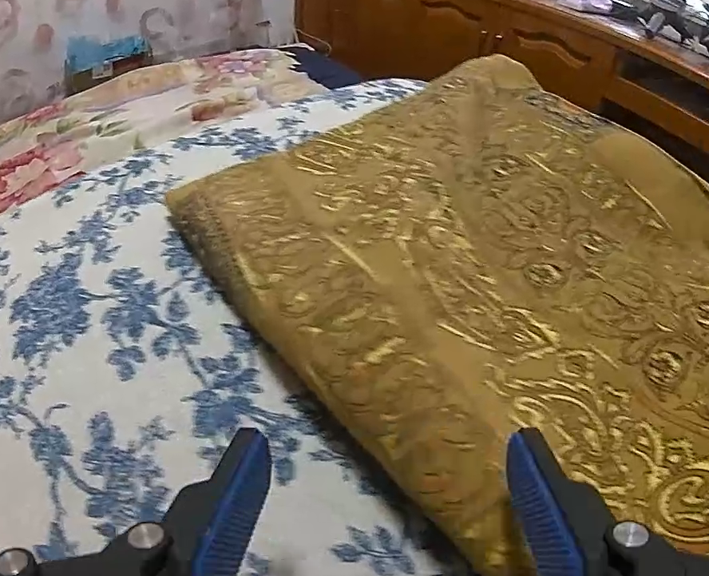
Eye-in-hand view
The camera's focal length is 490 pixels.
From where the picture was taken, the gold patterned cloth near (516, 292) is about 20.7 cm away.
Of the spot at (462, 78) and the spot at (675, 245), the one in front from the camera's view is the spot at (675, 245).
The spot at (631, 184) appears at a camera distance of 25.8 cm.
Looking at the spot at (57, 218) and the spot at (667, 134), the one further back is the spot at (667, 134).
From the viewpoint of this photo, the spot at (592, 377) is 17.1 cm away.
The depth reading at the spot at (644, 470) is 13.9 cm.
